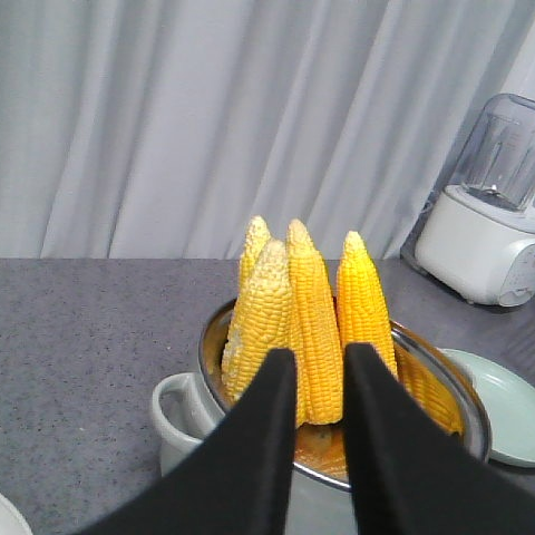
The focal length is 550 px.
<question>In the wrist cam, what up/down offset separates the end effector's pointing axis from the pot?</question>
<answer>Down 20 cm.</answer>
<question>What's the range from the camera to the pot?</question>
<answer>34 cm.</answer>
